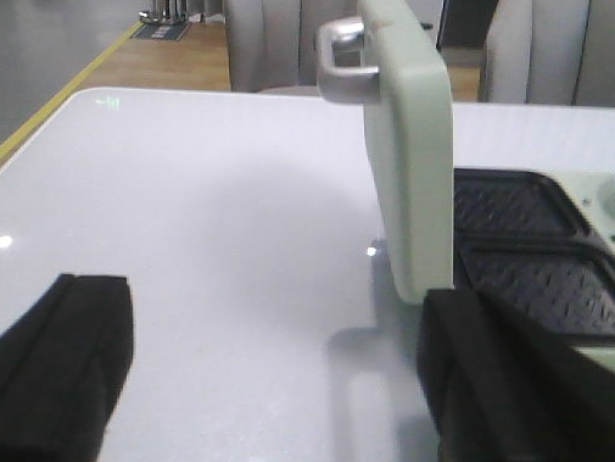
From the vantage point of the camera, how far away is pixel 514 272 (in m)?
0.477

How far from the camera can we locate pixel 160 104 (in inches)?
33.50

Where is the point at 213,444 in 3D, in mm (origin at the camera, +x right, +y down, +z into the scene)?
(-61, 136, 398)

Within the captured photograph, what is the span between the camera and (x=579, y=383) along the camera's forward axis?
82 millimetres

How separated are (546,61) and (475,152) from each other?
689mm

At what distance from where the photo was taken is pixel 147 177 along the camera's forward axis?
67.7 centimetres

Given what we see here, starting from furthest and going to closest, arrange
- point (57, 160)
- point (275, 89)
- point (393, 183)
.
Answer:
point (275, 89), point (57, 160), point (393, 183)

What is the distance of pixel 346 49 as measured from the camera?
1.454ft

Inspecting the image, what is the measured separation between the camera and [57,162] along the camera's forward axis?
2.279ft

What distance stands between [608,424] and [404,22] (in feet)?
1.161

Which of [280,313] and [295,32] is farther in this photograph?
[295,32]

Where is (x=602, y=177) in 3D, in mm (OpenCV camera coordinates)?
(285, -53, 598)

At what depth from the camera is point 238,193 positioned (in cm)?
66.1

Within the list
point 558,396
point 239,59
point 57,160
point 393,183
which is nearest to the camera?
point 558,396

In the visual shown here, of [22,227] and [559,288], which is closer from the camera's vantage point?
[559,288]

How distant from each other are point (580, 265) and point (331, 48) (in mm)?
258

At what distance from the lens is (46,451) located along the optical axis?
7.1cm

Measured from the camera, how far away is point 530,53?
1304 mm

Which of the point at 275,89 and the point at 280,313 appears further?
the point at 275,89

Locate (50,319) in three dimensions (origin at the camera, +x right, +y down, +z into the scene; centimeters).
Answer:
(-4.0, 1.4, 9.4)

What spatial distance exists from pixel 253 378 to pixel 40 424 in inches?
14.95

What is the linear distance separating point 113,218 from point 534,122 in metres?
0.594

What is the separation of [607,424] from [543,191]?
0.542 m
